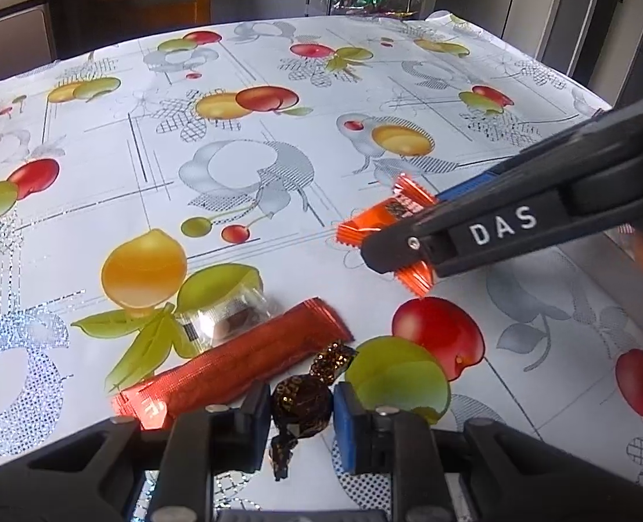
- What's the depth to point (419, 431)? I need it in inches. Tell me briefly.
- The z-distance from the camera to point (419, 431) is 3.5in.
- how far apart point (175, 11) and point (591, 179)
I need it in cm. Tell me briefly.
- Point (591, 179) lies at a distance from point (175, 11) of about 135.0cm.
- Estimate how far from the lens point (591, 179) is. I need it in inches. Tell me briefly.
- The distance from the camera to point (591, 179) is 3.3in.
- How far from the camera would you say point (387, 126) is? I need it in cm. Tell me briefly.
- Measured from the camera, point (387, 126) is 37.6cm away.
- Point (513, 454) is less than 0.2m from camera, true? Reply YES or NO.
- YES
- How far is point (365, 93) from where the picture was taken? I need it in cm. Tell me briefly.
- Point (365, 93) has a depth from the camera of 42.0cm.
